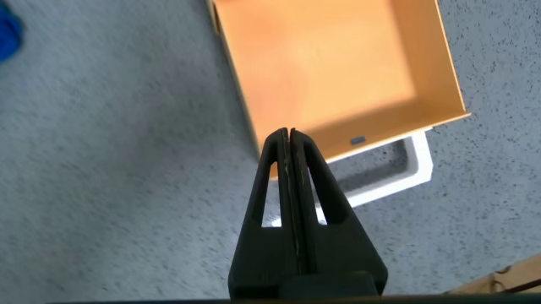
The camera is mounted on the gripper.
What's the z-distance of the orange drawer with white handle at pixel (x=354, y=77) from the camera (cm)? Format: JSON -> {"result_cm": 30.0}
